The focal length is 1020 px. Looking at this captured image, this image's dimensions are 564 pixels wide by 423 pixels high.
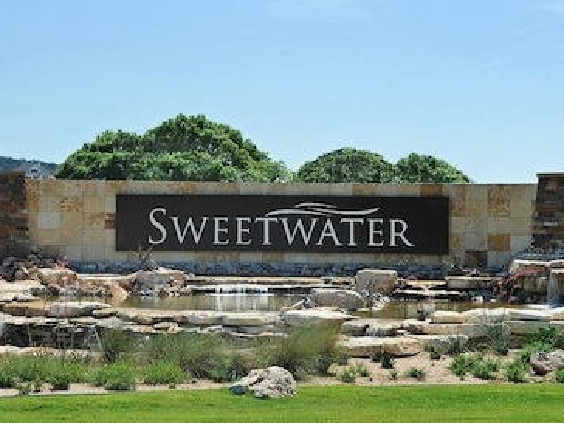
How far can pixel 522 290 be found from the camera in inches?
694

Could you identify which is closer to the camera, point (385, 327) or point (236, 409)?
point (236, 409)

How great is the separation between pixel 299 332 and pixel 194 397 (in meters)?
2.40

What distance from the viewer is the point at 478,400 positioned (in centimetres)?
921

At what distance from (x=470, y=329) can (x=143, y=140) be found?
37.3m

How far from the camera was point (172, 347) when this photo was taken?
36.3ft

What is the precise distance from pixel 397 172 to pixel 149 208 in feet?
97.2

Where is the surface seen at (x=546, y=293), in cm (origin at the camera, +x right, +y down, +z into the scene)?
(441, 137, 1721)

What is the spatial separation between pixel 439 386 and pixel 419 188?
36.7ft

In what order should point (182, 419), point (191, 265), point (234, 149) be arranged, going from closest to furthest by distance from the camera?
point (182, 419) < point (191, 265) < point (234, 149)

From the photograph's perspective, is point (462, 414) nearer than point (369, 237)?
Yes

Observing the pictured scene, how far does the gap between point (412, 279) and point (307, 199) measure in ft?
9.09

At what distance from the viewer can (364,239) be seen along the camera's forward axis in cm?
2076

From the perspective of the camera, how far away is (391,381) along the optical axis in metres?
10.5

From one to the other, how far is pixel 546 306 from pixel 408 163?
32931mm

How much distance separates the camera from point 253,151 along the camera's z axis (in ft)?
162

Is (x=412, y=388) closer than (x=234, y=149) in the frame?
Yes

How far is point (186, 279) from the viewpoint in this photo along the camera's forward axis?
19042 millimetres

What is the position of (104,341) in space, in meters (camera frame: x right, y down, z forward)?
(-2.04, 1.50, 11.70)

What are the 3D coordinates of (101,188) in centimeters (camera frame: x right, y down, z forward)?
(-369, -47, 2076)

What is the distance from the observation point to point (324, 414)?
27.4ft

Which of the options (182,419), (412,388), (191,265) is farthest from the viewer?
(191,265)

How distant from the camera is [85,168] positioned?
46.2m
